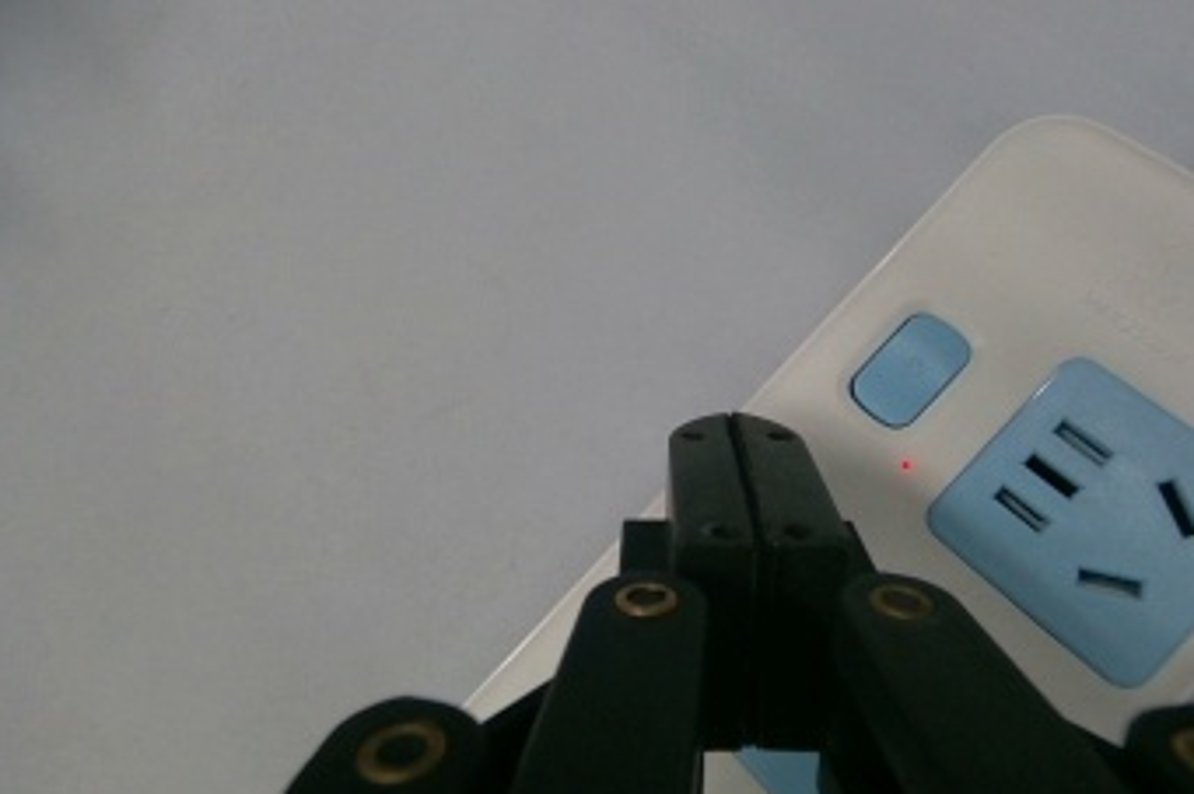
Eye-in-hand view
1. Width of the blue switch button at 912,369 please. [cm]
Around 1.2 centimeters
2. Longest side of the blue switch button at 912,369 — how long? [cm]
Around 1.8 centimeters
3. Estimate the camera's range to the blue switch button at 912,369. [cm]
Around 11.4 centimeters
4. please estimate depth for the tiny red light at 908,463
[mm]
Around 111 millimeters
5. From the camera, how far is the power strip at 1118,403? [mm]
Around 105 millimeters
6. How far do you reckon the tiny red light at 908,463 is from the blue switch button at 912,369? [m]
Around 0.015 meters
